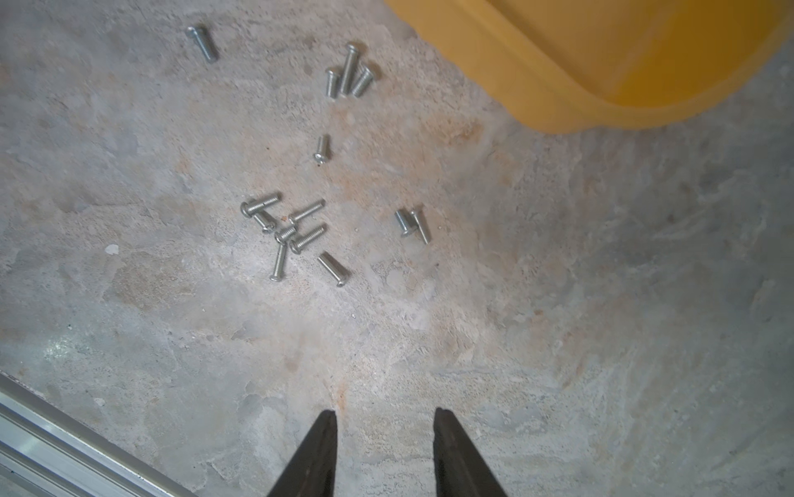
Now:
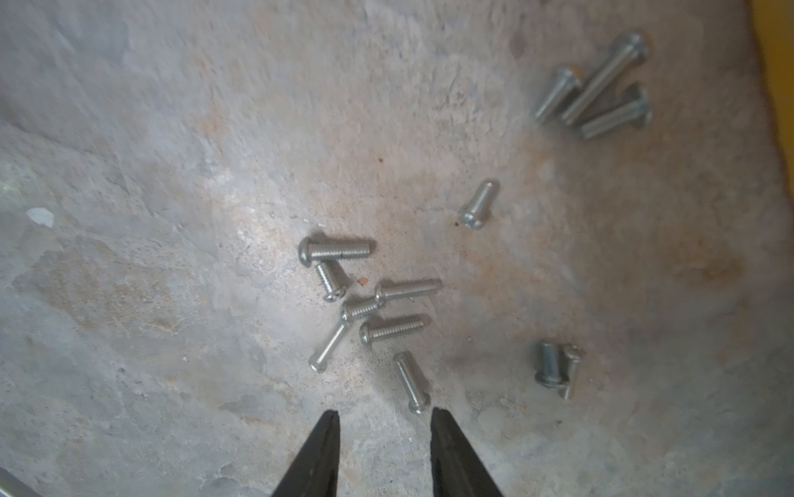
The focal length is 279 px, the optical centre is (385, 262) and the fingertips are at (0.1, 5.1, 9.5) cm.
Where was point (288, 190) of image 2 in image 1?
[229, 183]
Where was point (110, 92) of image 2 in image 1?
[134, 169]
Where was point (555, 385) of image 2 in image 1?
[410, 233]
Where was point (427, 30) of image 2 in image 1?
[265, 81]
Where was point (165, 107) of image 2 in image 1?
[160, 166]
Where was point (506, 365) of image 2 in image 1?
[385, 238]
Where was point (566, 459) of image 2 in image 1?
[457, 290]
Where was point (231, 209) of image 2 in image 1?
[204, 205]
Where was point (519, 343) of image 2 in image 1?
[385, 221]
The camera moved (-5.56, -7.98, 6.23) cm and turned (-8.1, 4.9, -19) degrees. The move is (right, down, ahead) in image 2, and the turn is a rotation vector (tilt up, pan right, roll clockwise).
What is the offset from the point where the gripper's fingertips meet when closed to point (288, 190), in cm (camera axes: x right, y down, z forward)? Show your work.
Same point in image 1: (229, 183)
Lens distortion: small
With the camera's turn undone = (229, 183) rotated by (8.1, -4.9, 19) degrees = (231, 76)
Shift in y = 76 - 190 = -114 px
Pixels from centre = 76 - 262 = -186 px
Depth = (focal length * move down - pixels from centre * move ahead) / shift = (279 * (-7.98) - (-186) * 6.23) / (-114) = (-2226.42 - (-1158.78)) / (-114) = -1067.64 / (-114) = 9.4 cm
Right of the camera = (x - centre x) * depth / focal length = (288 - 385) * 9.4 / 279 = -3.3 cm
Down from the camera = (y - centre y) * depth / focal length = (190 - 262) * 9.4 / 279 = -2.4 cm
Offset = (right, down, depth) - fingertips = (-3.3, -2.4, 9.4) - (0.1, 5.1, 9.5) = (-3.4, -7.5, -0.1) cm
If I closed now, would that point be between the fingertips? no
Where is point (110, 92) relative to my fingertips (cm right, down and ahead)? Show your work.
Same point in image 1: (134, 169)
Lens distortion: small
With the camera's turn undone = (134, 169) rotated by (8.1, -4.9, 19) degrees = (123, 15)
Shift in y = 15 - 92 = -77 px
Pixels from centre = 15 - 262 = -247 px
Depth = (focal length * move down - pixels from centre * move ahead) / shift = (279 * (-7.98) - (-247) * 6.23) / (-77) = (-2226.42 - (-1538.81)) / (-77) = -687.61 / (-77) = 8.9 cm
Right of the camera ≈ -8.7 cm
Down from the camera ≈ -5.1 cm
Offset = (right, down, depth) - fingertips = (-8.7, -5.1, 8.9) - (0.1, 5.1, 9.5) = (-8.8, -10.2, -0.6) cm
If I closed now, would that point be between the fingertips? no
